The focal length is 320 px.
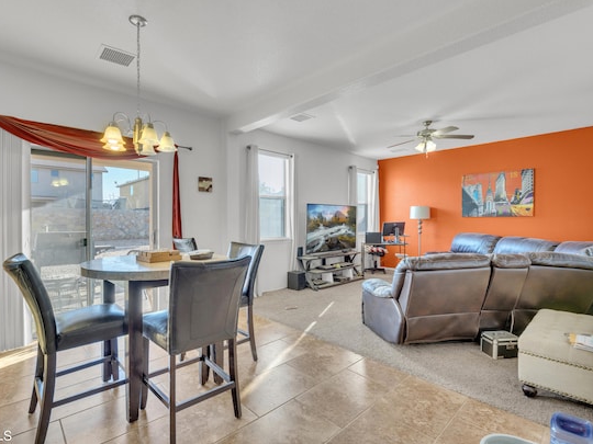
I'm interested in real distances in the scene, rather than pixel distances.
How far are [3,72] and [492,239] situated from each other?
6.93 m

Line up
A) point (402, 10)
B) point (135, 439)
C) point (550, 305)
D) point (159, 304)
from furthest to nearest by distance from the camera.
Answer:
point (159, 304) > point (550, 305) > point (402, 10) > point (135, 439)

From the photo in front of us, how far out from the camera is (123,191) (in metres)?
3.75

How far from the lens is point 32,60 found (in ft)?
9.34

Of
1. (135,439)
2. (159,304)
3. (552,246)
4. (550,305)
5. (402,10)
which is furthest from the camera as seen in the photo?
(552,246)

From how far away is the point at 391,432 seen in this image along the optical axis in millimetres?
1847

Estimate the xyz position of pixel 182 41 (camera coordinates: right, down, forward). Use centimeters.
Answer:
(-94, -149, 259)

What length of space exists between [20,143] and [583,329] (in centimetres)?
493

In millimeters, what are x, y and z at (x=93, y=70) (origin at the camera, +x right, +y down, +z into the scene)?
(-1998, -1492, 3065)

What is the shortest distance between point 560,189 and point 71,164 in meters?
6.97

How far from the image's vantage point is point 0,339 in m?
2.84

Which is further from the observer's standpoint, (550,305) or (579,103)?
(579,103)

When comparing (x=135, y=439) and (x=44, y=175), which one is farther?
(x=44, y=175)

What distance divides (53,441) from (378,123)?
4857 millimetres

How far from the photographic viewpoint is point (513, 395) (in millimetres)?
2249

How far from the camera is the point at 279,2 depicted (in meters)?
2.17

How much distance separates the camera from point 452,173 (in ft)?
21.2

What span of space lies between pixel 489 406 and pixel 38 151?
4.45m

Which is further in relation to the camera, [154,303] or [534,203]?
[534,203]

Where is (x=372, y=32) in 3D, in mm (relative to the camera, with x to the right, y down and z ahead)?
(598, -1499, 2528)

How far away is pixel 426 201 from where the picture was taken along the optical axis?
6.84 m

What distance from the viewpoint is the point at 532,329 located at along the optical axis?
241 centimetres

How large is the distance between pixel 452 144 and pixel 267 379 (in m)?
5.53
